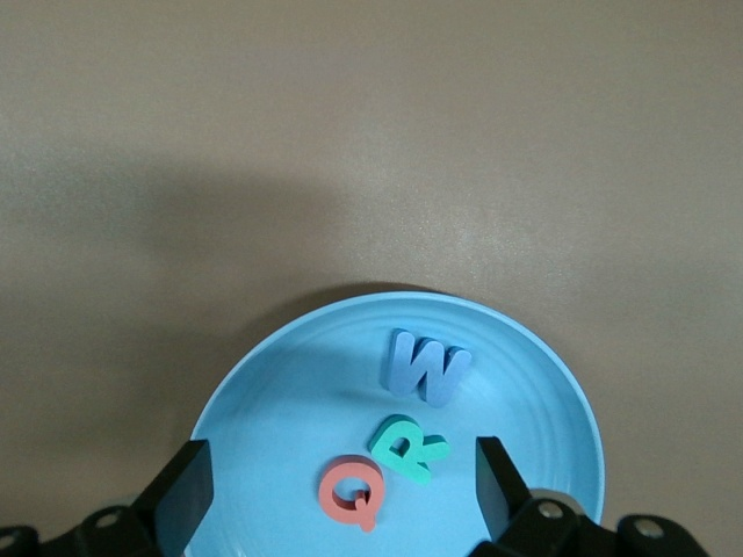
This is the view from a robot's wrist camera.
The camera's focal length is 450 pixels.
Q1. left/right distance from the fingertips to the blue plate located at (303, 403)
[a] left 0.9 inches
[b] right 0.9 inches
A1. [a]

Q2. Could you estimate how far the blue plate located at (303, 403) is from the camera?
[a] 19.3 inches
[b] 5.5 inches
[c] 8.4 inches
[d] 12.7 inches
A2. [c]

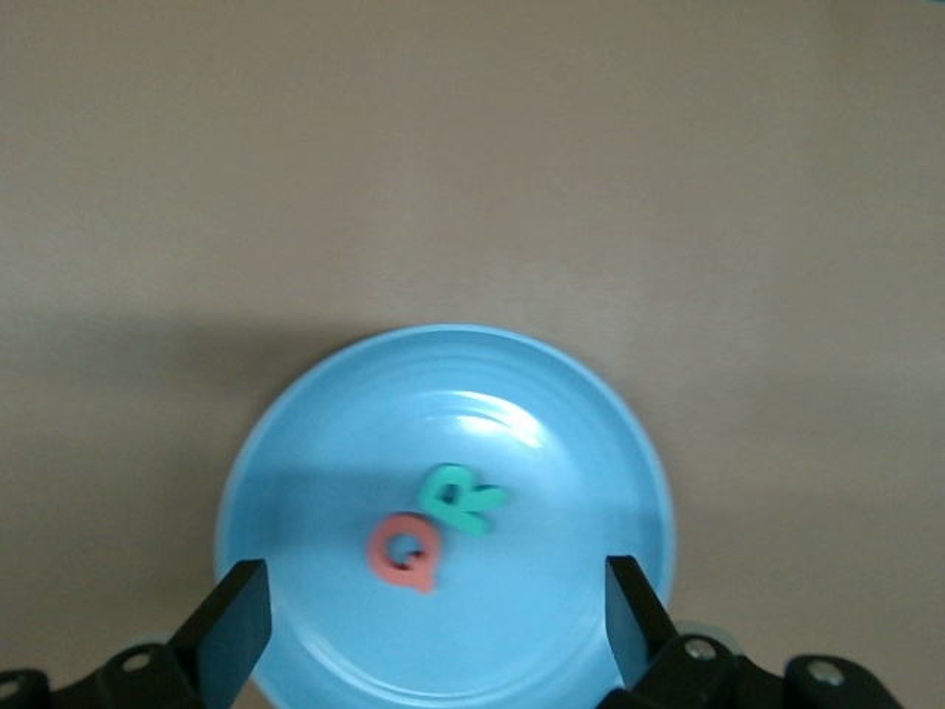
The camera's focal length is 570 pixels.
Q3. left/right distance from the fingertips to the blue plate located at (488, 402)
Report lengths in inches.
A3. right 0.7 inches

Q4. Could you estimate how far the blue plate located at (488, 402) is from the camera?
[a] 5.8 inches
[b] 10.5 inches
A4. [b]

